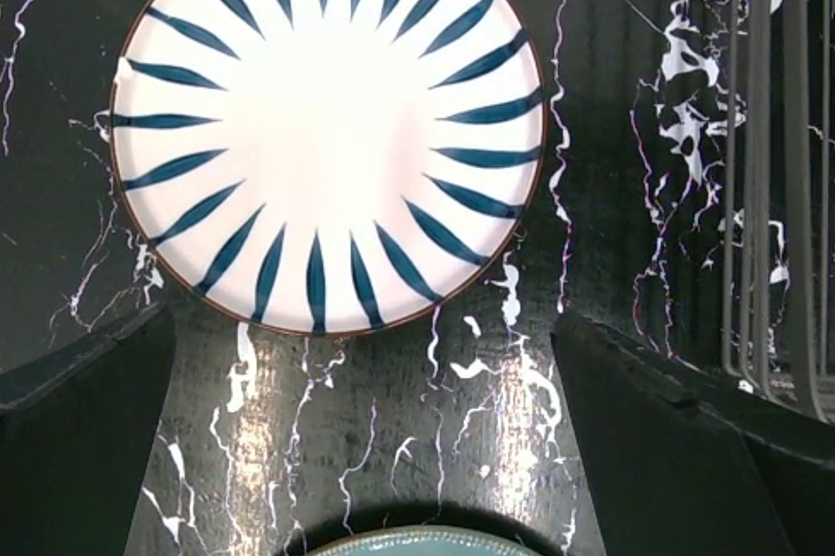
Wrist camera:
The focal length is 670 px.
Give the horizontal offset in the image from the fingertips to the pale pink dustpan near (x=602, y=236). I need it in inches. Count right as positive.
no pale pink dustpan visible
if the hand moves 20 inches straight ahead, does it still fall short of the white striped plate near (x=329, y=118)
no
